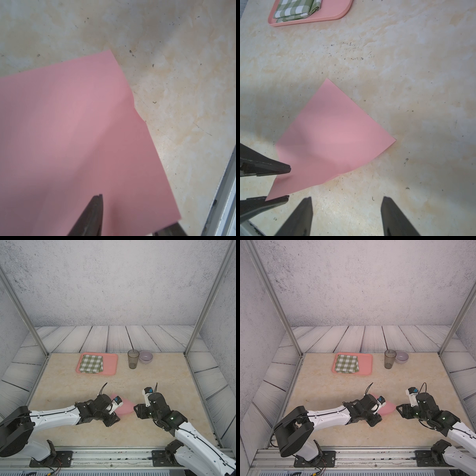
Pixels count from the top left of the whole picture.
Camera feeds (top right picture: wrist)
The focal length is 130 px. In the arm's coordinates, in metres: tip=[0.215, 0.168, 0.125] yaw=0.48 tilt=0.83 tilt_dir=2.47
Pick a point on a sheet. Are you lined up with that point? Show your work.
Sheet: at (335, 134)
Spot straight below the gripper: (380, 182)
Gap right in the image: about -0.078 m
Gap up in the image: about 0.073 m
Image right, in the arm's axes = (cos(yaw), sin(yaw)) = (cos(0.48), sin(0.48)) = (0.887, 0.462)
Image up, in the arm's axes = (-sin(yaw), cos(yaw)) = (-0.462, 0.887)
Move = gap right * image right + gap up * image up = -0.078 * (0.887, 0.462) + 0.073 * (-0.462, 0.887) = (-0.103, 0.029) m
New position = tip + move = (0.215, 0.168) + (-0.103, 0.029) = (0.112, 0.197) m
Distance to move = sqrt((-0.103)^2 + 0.029^2) = 0.107 m
Lined up (within 0.02 m)? 0.107 >= 0.02, so no
